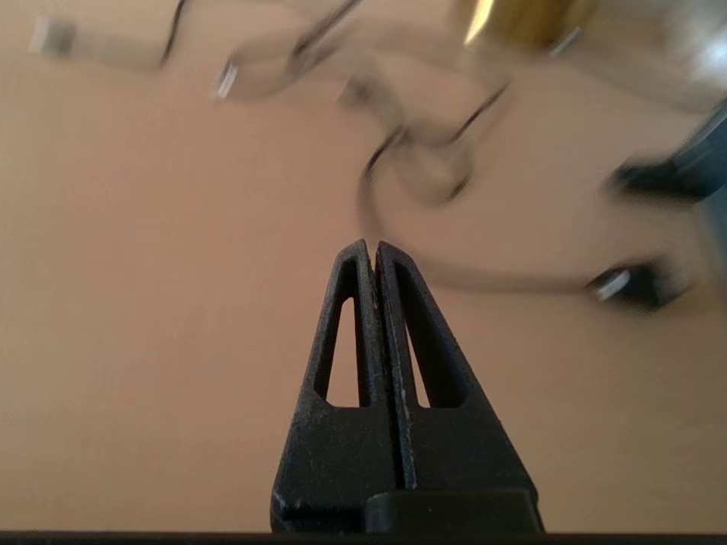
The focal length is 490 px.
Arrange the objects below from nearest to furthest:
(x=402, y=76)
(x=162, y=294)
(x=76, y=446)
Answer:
(x=76, y=446) < (x=162, y=294) < (x=402, y=76)

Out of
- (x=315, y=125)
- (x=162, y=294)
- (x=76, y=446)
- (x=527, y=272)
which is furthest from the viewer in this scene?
(x=315, y=125)

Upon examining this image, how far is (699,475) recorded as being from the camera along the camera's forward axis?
0.896ft

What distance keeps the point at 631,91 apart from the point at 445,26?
179mm

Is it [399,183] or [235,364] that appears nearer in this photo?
[235,364]

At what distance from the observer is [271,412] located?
25.4 cm

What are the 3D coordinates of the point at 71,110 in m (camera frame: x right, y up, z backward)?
(-0.218, 0.121, -0.349)

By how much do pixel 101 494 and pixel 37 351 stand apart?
0.087 m

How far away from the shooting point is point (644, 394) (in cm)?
29.6

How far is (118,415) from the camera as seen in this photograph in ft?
0.790

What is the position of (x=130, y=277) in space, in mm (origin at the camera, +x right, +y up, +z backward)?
(-140, -3, -284)

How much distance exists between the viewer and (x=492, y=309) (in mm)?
312

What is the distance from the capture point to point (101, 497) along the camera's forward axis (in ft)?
0.721

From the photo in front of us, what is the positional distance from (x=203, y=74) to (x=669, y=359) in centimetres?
39.3

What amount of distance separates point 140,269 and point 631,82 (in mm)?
452

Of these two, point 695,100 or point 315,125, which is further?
point 695,100

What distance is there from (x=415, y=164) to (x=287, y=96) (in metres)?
0.119

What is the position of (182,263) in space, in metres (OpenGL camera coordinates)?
(-0.112, 0.006, -0.294)

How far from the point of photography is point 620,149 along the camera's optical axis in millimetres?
411

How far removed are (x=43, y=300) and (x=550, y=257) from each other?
32.1 cm

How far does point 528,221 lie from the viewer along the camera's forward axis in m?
0.357

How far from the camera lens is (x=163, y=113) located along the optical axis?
0.360 metres

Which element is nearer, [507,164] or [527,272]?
[527,272]
